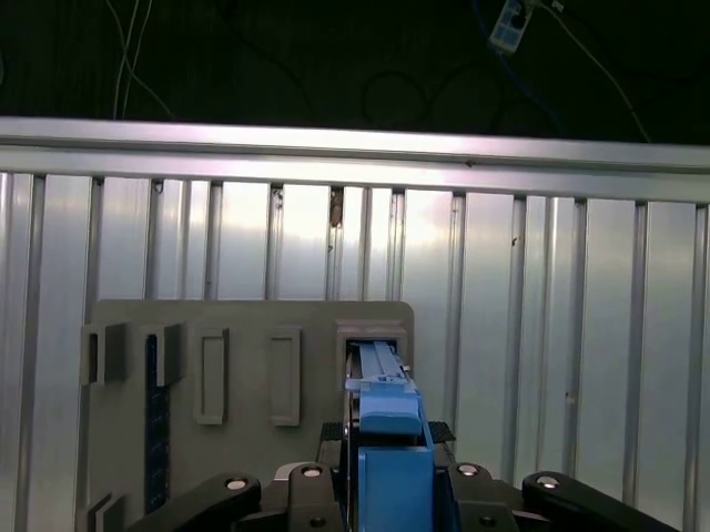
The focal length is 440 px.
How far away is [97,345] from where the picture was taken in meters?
0.26

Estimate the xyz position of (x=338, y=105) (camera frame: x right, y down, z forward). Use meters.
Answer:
(-0.036, -0.425, 1.119)

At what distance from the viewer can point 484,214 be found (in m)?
0.29

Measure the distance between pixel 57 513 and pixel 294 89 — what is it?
104.7 cm

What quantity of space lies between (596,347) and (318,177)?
0.700 feet

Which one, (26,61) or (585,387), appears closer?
(585,387)

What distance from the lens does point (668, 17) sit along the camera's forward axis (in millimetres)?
1117

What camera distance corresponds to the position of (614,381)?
0.938 feet

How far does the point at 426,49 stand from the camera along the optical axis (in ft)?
3.66

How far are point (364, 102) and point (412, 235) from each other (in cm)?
92.5

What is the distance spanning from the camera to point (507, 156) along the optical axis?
0.939 ft

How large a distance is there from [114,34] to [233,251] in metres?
1.19

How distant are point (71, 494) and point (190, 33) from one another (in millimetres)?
1170

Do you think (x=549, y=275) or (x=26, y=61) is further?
(x=26, y=61)

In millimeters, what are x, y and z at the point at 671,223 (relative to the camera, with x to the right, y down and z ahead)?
(210, -33, 287)

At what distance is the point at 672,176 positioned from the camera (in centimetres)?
28.5

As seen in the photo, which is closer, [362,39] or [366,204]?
[366,204]

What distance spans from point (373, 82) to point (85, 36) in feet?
2.53

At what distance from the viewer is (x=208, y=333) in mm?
271

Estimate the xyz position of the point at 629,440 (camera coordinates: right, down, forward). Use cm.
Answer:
(18.2, 11.1, 28.6)

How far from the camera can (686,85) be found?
3.650 feet
